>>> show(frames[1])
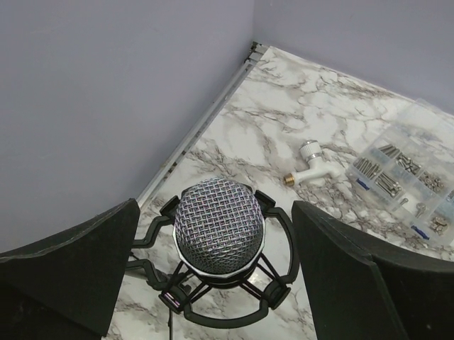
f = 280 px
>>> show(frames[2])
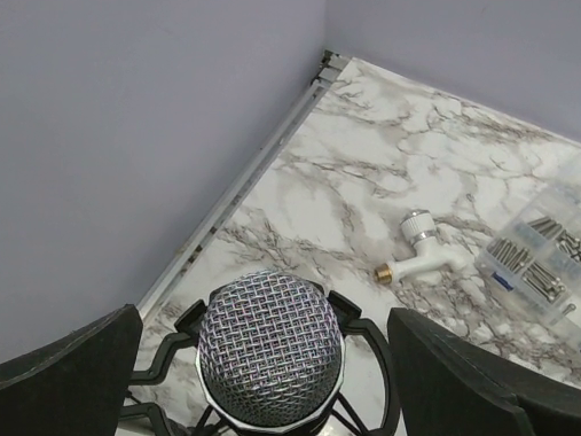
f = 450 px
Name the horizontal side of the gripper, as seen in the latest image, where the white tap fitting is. Right.
